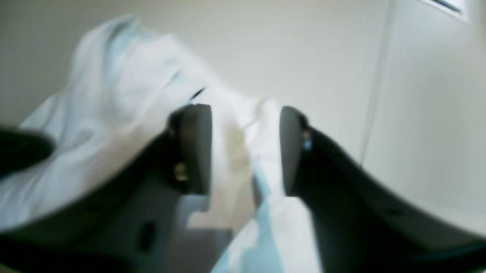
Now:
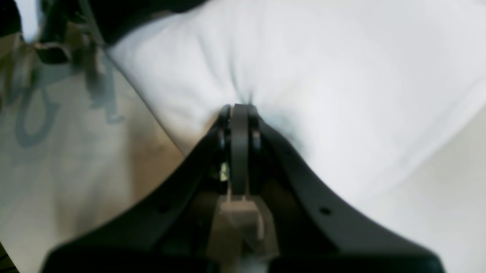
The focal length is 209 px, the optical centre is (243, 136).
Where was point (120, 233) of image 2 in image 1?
on the gripper
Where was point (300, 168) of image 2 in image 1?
on the gripper
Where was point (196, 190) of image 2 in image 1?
on the gripper
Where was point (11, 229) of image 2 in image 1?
out of view
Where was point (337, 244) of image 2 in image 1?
on the gripper
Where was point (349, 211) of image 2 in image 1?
on the gripper
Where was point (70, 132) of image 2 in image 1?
out of view
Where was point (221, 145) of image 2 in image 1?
on the gripper
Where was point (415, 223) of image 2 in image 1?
out of view
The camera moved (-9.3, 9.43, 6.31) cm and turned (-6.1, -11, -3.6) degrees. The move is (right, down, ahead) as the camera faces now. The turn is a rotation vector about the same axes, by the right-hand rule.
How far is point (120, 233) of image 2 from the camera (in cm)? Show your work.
In image 1: it moves with the camera, so can't triangulate
Estimated depth ≈ 4.9 cm
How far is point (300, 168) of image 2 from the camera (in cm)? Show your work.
In image 1: it moves with the camera, so can't triangulate
Estimated depth ≈ 7.4 cm
